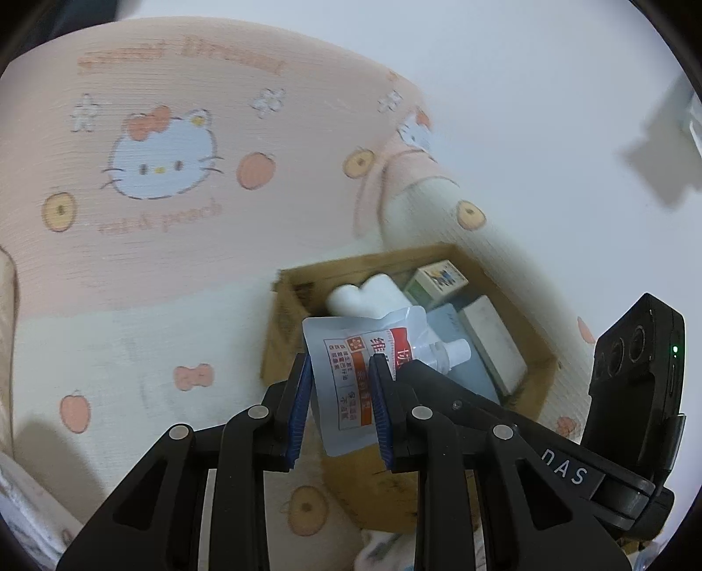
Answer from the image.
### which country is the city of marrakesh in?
it's in morocco

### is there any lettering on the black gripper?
yes, it says das

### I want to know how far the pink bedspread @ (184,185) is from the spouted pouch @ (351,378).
39.7 cm

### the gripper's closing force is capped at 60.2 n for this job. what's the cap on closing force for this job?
the closing force is capped at 60.2 n.

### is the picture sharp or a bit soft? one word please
soft

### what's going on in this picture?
a black gripper is holding a white pouch with red and orange printing over an open cardboard box of small items, on a pink and white cartoon-print bed cover.

